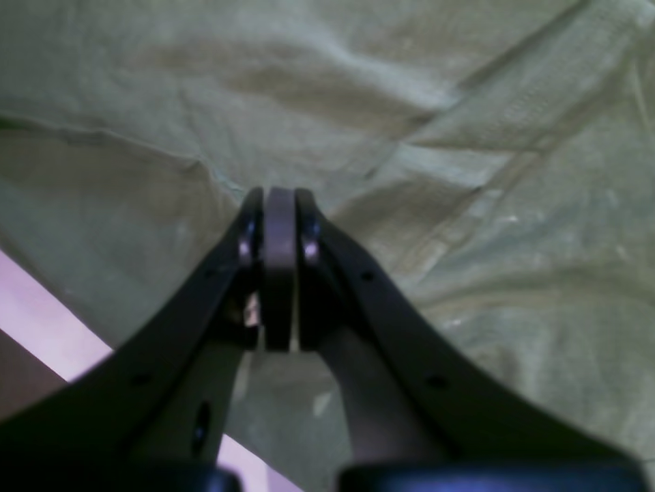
Range to the point at (619, 100)? (Unit: m)
Around 0.154 m

Which of the two, the point at (228, 277) or the point at (474, 29), is further from the camera?
The point at (474, 29)

What's the additional depth of the point at (526, 134) compared with the point at (209, 296)? (Unit: m)
Around 0.087 m

how far away is the point at (169, 210) from the camera in this shot
(Unit: m)
Around 0.196 m

What distance separates the point at (97, 165) from the camera? (Unit: m)
Around 0.204 m

Give an estimate of the distance between the point at (474, 29) and the point at (526, 134). (Unit: m)
Around 0.049 m

